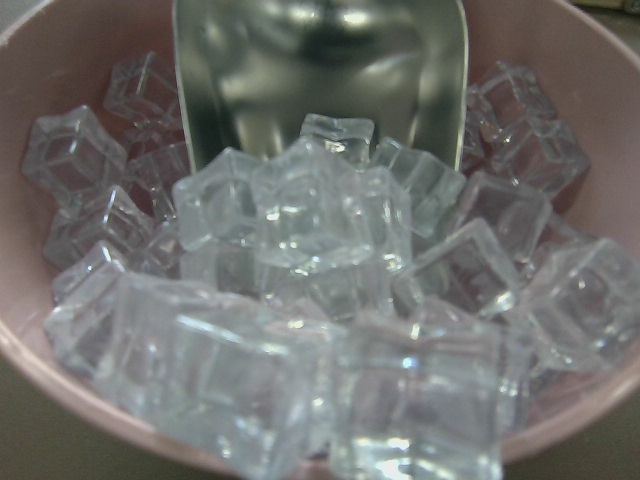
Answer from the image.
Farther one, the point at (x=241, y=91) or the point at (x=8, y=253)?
the point at (x=241, y=91)

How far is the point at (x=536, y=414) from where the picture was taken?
106 mm

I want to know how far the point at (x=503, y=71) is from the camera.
178 mm

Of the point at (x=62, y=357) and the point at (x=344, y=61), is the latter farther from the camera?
yes

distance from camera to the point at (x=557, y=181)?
162 mm

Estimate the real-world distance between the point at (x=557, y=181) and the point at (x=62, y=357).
158 mm

